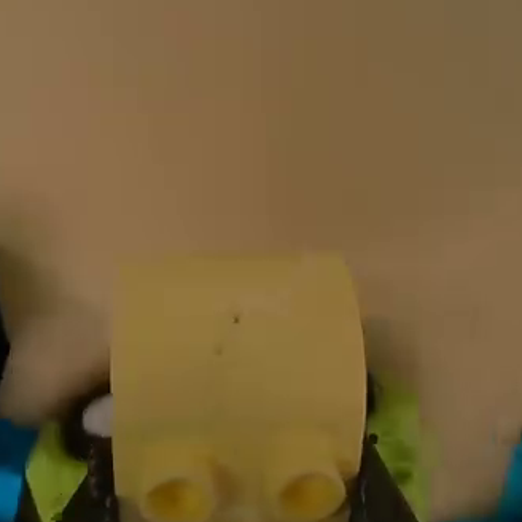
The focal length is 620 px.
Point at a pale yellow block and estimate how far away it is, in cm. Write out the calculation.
Location: (239, 362)
Edge pixels: (113, 443), (363, 436)
Apparent span = √((363 − 113)² + (443 − 436)²) = 250 px
Actual span ≈ 3.1 cm
Depth = focal length × actual span / apparent span = 620 × 3.1 / 250 = 7.7 cm
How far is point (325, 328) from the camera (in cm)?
8.0
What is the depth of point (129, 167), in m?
0.139
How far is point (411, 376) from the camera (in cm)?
16.0
